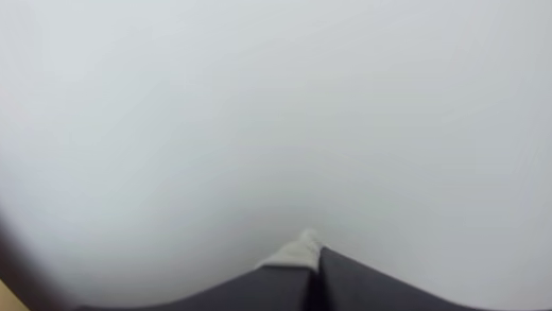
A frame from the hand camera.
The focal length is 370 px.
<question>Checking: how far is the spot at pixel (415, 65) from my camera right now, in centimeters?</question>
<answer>37.2</answer>
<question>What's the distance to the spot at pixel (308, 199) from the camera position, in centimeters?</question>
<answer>44.6</answer>
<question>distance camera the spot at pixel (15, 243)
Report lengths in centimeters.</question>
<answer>50.0</answer>
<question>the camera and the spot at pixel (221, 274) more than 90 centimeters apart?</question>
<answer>No.</answer>
